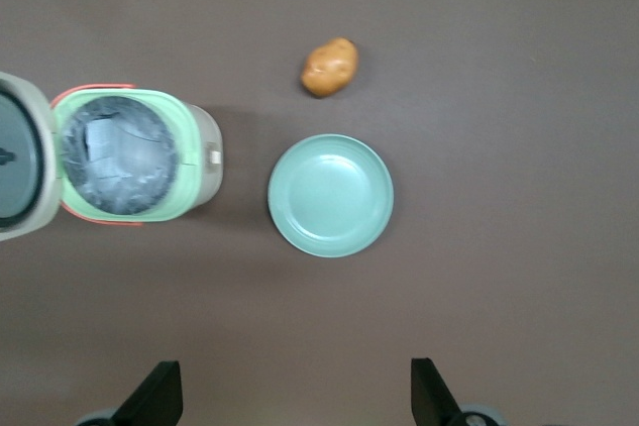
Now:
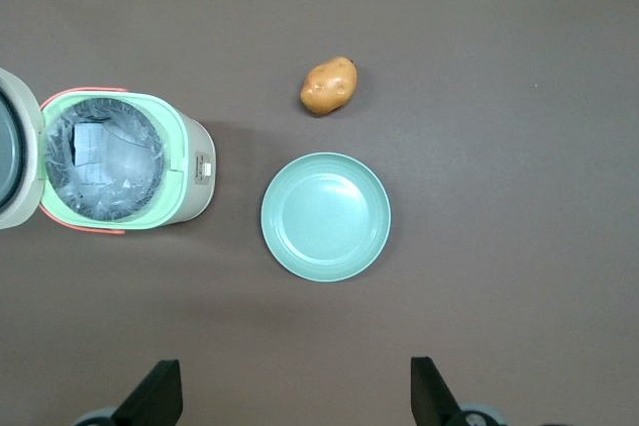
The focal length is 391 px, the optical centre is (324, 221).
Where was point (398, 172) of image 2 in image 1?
[398, 150]
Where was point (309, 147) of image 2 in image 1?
[311, 129]
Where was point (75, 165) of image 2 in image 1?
[89, 161]
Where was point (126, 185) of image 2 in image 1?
[142, 180]
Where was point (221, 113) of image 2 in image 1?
[223, 97]
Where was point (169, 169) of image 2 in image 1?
[181, 163]
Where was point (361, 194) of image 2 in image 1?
[364, 173]
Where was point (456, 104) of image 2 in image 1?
[455, 81]
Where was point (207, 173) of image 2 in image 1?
[216, 161]
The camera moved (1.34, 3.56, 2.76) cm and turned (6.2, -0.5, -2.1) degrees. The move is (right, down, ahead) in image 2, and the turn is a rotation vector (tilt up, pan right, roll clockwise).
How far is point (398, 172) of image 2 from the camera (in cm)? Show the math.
Same point in image 1: (398, 150)
Lens distortion: small
Corrected for the turn = (398, 150) rotated by (-6.2, 0.5, 2.1) degrees = (402, 196)
Disparity in y = 196 - 172 = 24 px
Pixels from centre = 196 - 221 = -25 px
Depth = (focal length · move down - pixels from centre · move ahead) / disparity = (391 · 3.56 - (-25) · 2.76) / 24 = (1391.96 - (-69)) / 24 = 1460.96 / 24 = 60.9 cm
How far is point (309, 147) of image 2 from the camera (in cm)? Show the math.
Same point in image 1: (311, 129)
Lens distortion: small
Corrected for the turn = (311, 129) rotated by (-6.2, 0.5, 2.1) degrees = (317, 172)
Disparity in y = 172 - 147 = 25 px
Pixels from centre = 172 - 221 = -49 px
Depth = (focal length · move down - pixels from centre · move ahead) / disparity = (391 · 3.56 - (-49) · 2.76) / 25 = (1391.96 - (-135.24)) / 25 = 1527.2 / 25 = 61.1 cm
